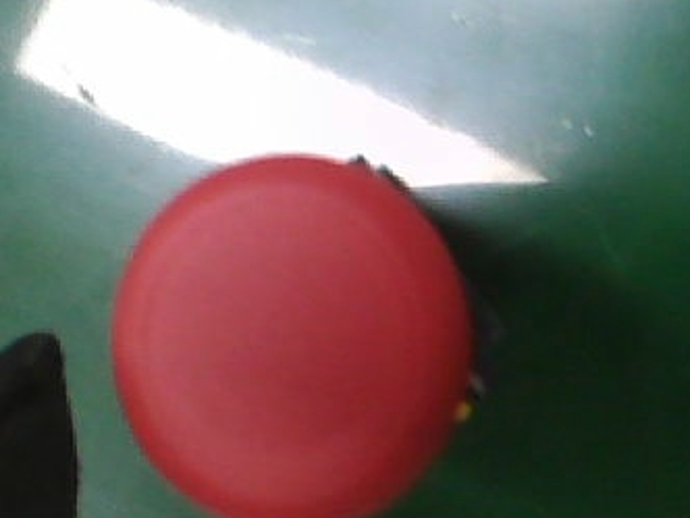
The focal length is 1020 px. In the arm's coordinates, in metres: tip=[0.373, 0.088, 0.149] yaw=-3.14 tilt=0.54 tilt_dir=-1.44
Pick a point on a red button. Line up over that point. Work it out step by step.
Red button: pixel (296, 331)
Where the gripper would land: (418, 402)
Offset right in the image ≈ -0.012 m
Offset up in the image ≈ 0.008 m
Image right, in the arm's axes = (cos(yaw), sin(yaw)) = (cos(-3.14), sin(-3.14)) = (-1.000, -0.002)
Image up, in the arm's axes = (-sin(yaw), cos(yaw)) = (0.002, -1.000)
Move = offset right · image right + offset up · image up = -0.012 · (-1.000, -0.002) + 0.008 · (0.002, -1.000) = (0.012, -0.008) m
Goal = tip + move = (0.373, 0.088) + (0.012, -0.008) = (0.385, 0.080) m
Distance to move = √(0.012² + (-0.008)²) = 0.014 m
Lined up to begin with (within 0.02 m)? 0.014 < 0.02, so yes
